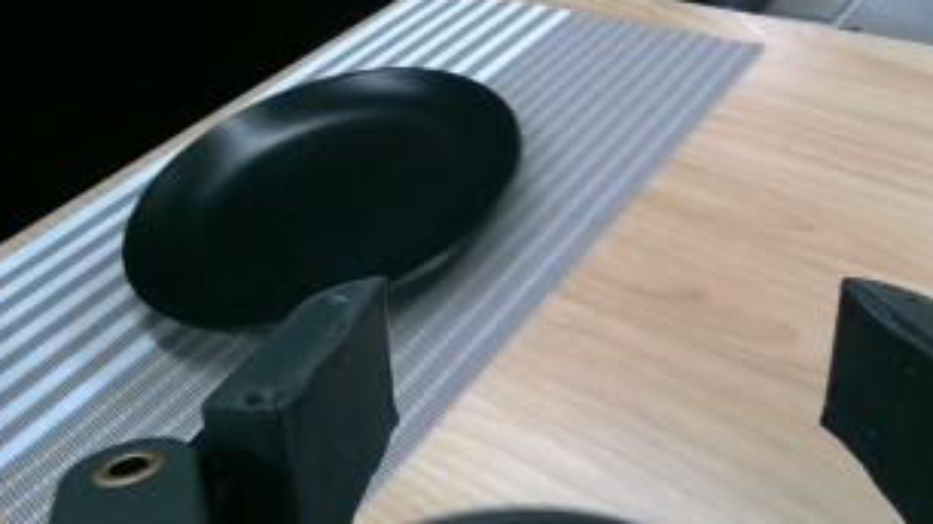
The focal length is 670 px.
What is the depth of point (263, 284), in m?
0.332
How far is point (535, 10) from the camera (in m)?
0.507
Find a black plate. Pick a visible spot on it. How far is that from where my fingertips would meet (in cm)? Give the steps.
Where the fingertips would meet: pixel (609, 318), depth ≈ 11.2 cm
Black plate: pixel (336, 190), depth ≈ 37.5 cm
Forward = object depth − fingertip depth = 37.5 − 11.2 = 26.3 cm
Right of the fingertips ≈ -13.3 cm
Down from the fingertips ≈ -5.7 cm
Straight-line distance = √(forward² + right² + down²) = √(26.3² + (-13.3)² + (-5.7)²) = 30.0 cm
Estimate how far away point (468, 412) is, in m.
0.267
